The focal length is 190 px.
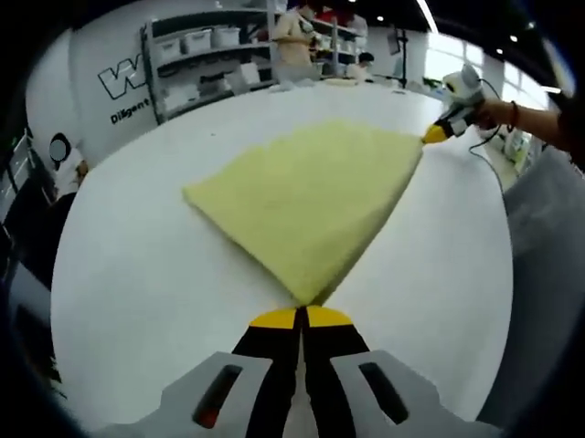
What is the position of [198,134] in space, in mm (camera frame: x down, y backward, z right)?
(-214, -418, -250)

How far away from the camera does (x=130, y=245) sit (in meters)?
0.17

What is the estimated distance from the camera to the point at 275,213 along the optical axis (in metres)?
0.18

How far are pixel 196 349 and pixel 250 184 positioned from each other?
0.572 feet

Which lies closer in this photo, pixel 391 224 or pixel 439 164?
pixel 391 224

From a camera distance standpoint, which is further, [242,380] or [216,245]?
[216,245]

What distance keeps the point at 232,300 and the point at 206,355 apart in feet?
0.16

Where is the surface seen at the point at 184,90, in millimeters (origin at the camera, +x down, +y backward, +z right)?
(-1413, -1533, -1243)

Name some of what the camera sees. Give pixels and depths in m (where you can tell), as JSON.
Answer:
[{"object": "white round table", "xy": [137, 265], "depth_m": 0.149}, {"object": "standing person", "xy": [297, 36]}, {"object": "pale yellow garment", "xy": [311, 192], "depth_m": 0.198}]

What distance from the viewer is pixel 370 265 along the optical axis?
5.63 inches

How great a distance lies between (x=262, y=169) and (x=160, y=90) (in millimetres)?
1926

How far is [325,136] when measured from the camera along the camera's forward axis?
320 mm

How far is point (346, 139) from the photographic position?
31.1 centimetres

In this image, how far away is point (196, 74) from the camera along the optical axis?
1767 millimetres

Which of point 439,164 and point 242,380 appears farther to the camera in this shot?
point 439,164

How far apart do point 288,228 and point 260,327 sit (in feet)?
0.30

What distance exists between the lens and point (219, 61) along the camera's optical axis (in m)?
1.89

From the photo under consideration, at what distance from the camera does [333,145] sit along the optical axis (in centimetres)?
28.9
